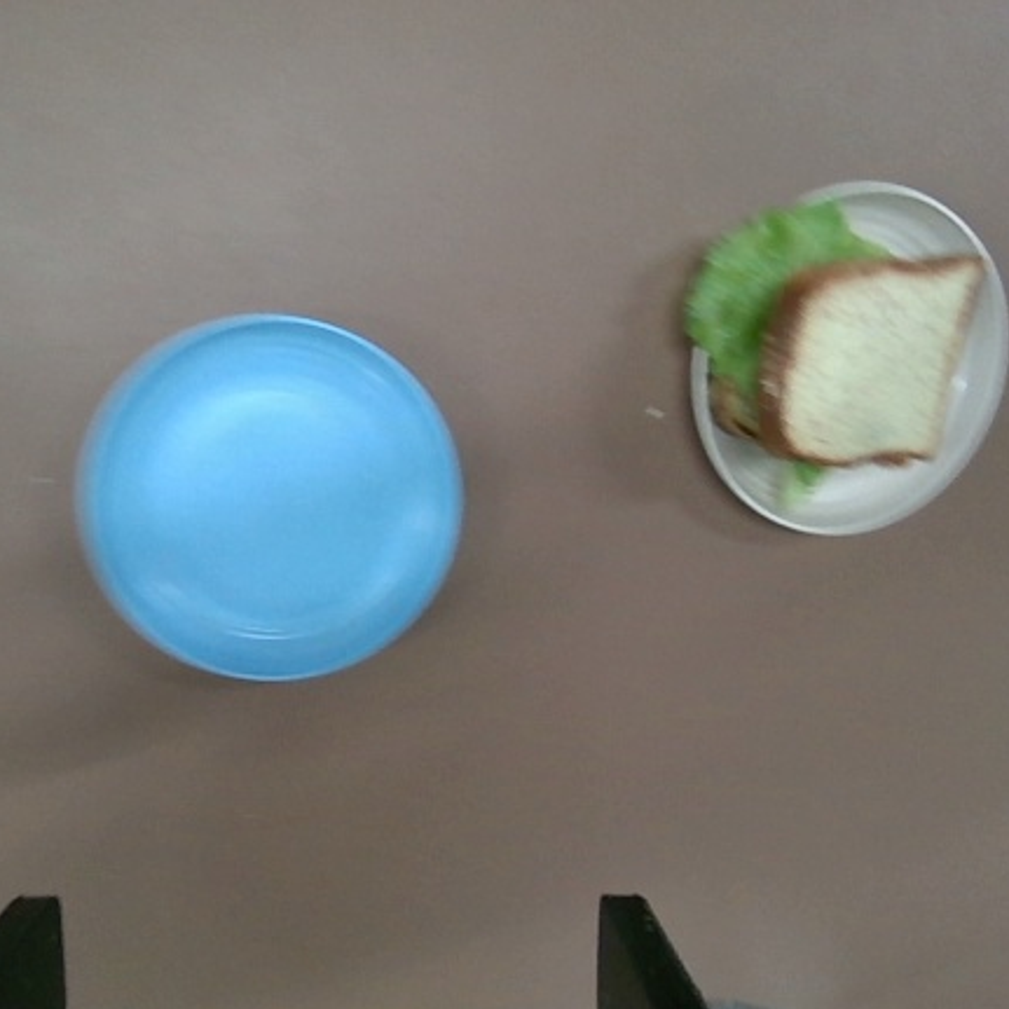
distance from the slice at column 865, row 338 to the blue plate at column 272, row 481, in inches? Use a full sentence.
Taking depth into account, the slice at column 865, row 338 and the blue plate at column 272, row 481 are 12.8 in apart.

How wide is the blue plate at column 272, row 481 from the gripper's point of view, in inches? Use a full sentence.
The true width of the blue plate at column 272, row 481 is 8.0 in.

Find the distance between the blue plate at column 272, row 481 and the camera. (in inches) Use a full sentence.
The camera is separated from the blue plate at column 272, row 481 by 19.8 in.

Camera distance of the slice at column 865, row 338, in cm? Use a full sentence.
Seen from the camera, the slice at column 865, row 338 lies at a depth of 47.6 cm.

